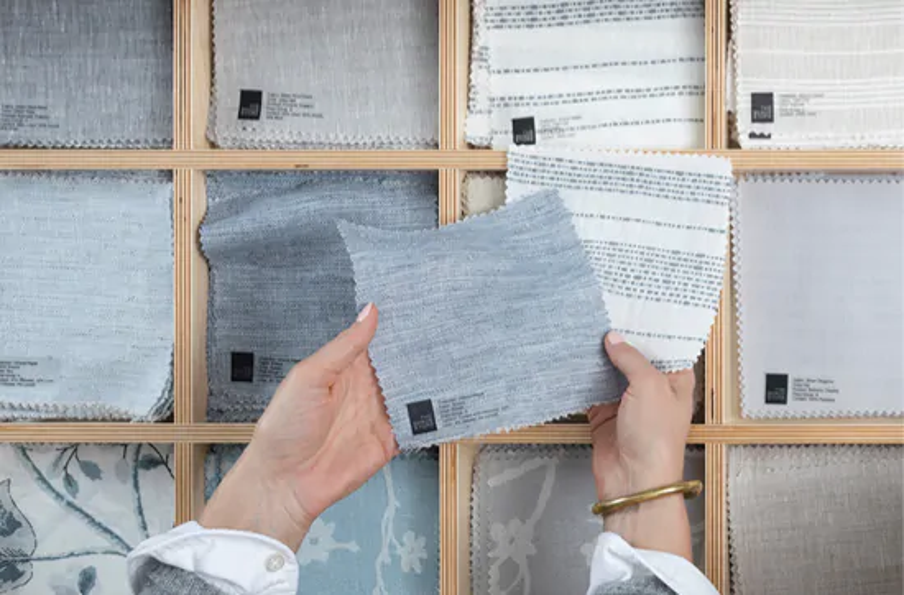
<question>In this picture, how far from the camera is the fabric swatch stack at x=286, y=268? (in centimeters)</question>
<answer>82.9 cm</answer>
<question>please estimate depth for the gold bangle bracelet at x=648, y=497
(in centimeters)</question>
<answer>74.9 cm</answer>
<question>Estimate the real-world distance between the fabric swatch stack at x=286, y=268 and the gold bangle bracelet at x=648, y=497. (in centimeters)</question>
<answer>26.7 cm</answer>
